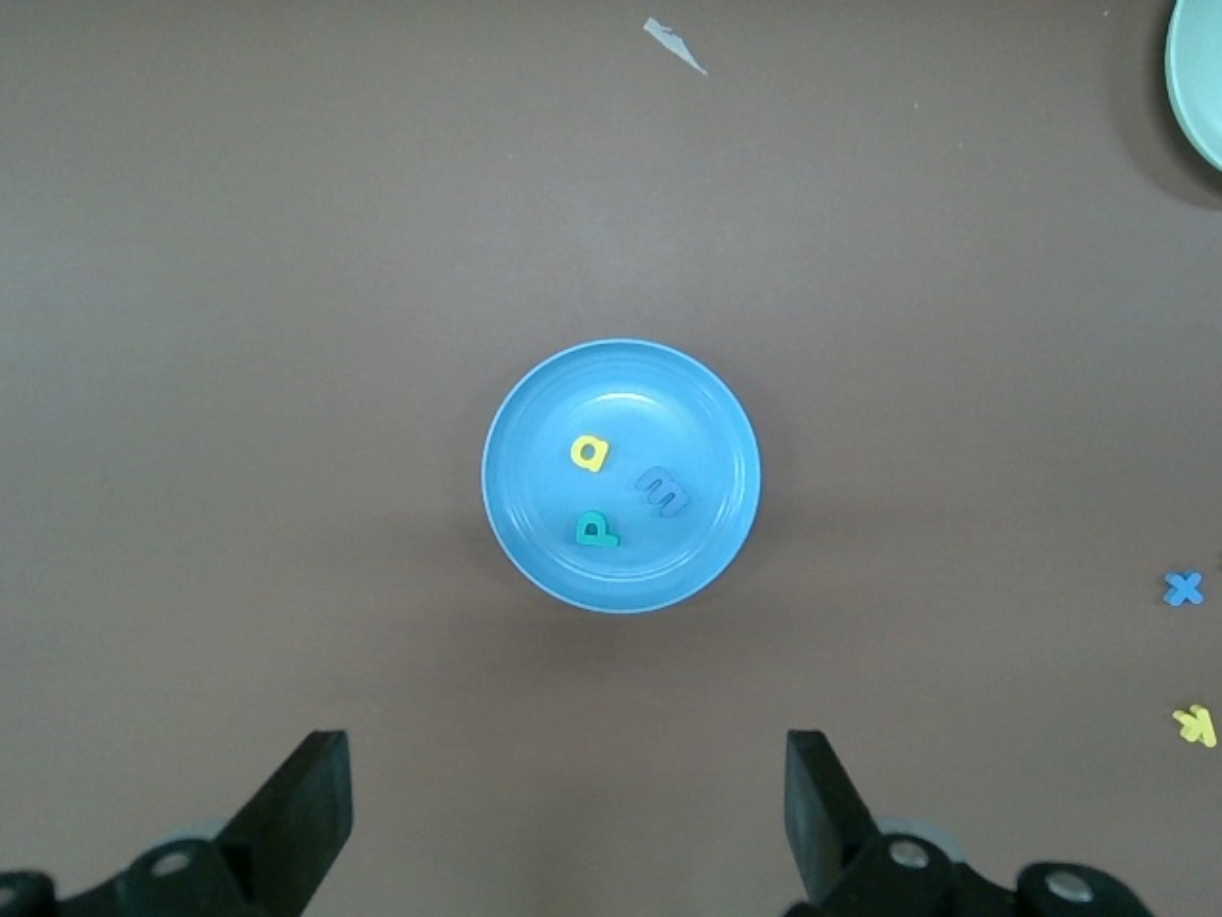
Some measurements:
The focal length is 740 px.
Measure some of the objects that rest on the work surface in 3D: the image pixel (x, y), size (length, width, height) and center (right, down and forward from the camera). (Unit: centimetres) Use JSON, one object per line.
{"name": "blue plate", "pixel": [621, 476], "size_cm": [19.4, 19.2, 2.2], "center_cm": [0.7, 1.3, 54.3]}

